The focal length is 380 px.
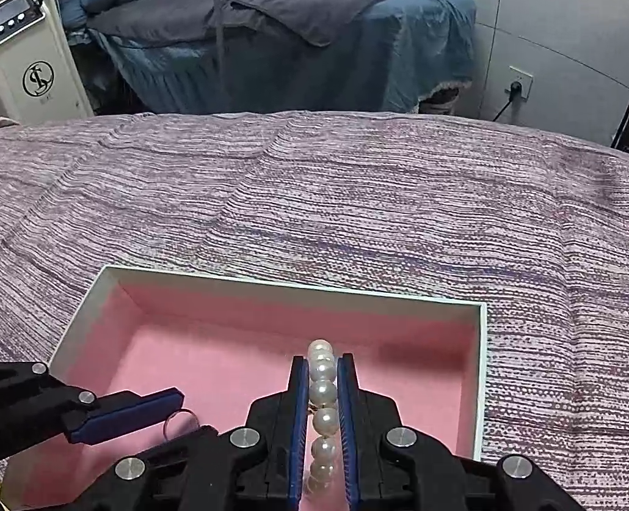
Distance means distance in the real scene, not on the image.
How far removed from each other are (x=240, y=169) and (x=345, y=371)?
0.762ft

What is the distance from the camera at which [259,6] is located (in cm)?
63.0

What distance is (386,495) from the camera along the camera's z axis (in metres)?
0.06

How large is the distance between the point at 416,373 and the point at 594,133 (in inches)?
45.81

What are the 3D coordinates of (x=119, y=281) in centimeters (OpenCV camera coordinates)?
(-11.2, 1.4, 19.4)

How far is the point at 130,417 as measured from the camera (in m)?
0.14

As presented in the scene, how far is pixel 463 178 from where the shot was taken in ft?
0.82

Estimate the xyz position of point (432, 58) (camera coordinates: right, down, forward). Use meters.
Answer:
(0.262, -0.445, 0.733)

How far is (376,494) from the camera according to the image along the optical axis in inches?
2.51

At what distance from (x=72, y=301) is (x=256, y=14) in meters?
0.65

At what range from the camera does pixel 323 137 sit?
12.38 inches

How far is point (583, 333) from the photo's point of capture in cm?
15.7

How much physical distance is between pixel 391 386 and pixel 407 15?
0.72 meters

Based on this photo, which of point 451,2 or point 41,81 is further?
point 41,81

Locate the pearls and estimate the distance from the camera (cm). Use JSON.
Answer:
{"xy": [323, 426], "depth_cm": 11.0}

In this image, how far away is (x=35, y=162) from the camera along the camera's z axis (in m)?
0.38

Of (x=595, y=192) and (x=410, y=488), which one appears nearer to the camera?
(x=410, y=488)

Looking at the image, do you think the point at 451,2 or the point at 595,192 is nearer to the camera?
the point at 595,192
